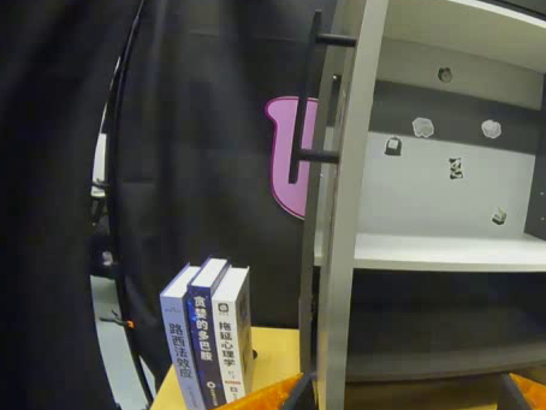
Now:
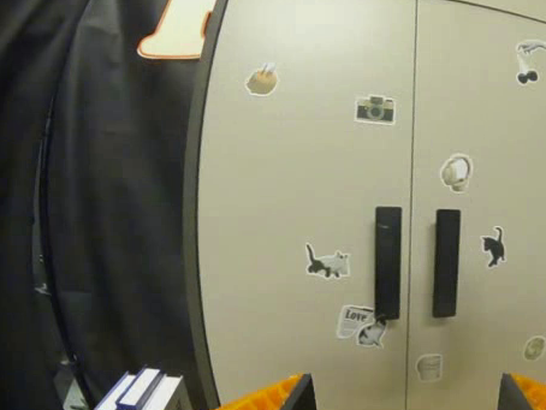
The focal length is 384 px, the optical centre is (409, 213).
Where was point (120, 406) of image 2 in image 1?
[192, 290]
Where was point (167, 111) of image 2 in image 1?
[261, 19]
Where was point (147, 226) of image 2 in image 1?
[226, 123]
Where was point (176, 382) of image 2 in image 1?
[243, 273]
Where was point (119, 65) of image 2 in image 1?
out of view
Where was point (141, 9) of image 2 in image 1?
out of view
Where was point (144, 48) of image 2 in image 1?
out of view
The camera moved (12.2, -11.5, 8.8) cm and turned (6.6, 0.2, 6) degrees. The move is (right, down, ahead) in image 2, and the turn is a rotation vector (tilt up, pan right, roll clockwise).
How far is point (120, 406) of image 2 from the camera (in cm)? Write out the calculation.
In image 1: (192, 290)
Lens distortion: too large to triangulate
Depth ≈ 37.9 cm
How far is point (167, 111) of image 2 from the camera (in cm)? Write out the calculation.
In image 1: (261, 19)
Lens distortion: too large to triangulate
Depth ≈ 62.5 cm
